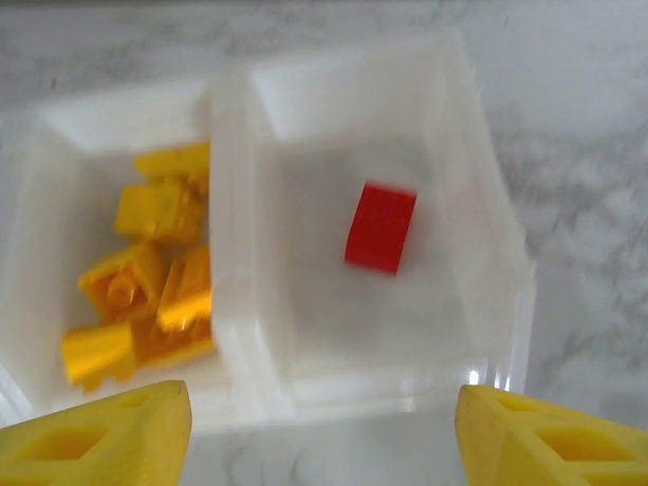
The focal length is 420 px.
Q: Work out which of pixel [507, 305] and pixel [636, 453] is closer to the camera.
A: Pixel [636, 453].
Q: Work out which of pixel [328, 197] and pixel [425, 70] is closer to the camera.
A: Pixel [425, 70].
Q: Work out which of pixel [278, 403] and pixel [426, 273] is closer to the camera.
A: Pixel [278, 403].
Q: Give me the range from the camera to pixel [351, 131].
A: 27.3 cm.
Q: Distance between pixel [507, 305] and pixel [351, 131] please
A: 15.4 cm.
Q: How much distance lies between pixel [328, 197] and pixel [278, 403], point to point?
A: 13.4 cm.
